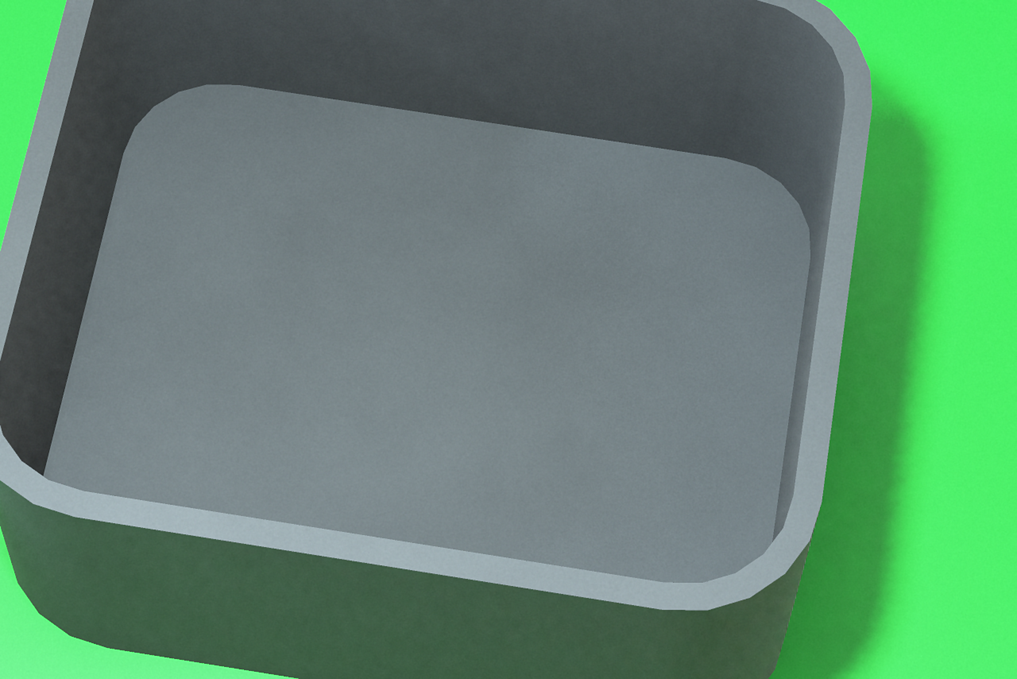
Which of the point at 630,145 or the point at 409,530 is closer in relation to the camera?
the point at 409,530

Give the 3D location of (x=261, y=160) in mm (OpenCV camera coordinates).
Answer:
(-60, -44, 781)

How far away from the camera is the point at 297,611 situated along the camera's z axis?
687 millimetres

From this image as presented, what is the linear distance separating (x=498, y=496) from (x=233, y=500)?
0.061 meters

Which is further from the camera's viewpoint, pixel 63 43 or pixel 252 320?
pixel 252 320

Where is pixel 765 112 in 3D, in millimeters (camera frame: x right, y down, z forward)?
(61, -54, 759)

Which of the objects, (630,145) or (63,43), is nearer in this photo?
(63,43)

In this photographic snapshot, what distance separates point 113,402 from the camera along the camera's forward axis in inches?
29.54

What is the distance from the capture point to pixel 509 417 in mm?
751

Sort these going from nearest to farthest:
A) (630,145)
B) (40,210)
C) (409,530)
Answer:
(40,210), (409,530), (630,145)

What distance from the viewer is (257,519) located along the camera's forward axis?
660 mm

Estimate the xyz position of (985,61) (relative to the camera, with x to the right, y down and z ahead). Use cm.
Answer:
(12.0, -7.0, 80.1)

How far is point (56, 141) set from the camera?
0.699 metres

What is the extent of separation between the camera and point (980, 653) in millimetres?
730

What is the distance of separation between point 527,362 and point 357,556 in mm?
114

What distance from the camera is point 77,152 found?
72.3 centimetres

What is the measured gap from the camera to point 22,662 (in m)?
0.724

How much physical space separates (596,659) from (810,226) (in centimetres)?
14.3

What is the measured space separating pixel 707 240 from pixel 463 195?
0.060m

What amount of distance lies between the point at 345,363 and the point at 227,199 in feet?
0.175

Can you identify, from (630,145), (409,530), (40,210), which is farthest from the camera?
(630,145)

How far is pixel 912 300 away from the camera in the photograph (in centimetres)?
77.1

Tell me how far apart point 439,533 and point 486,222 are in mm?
83
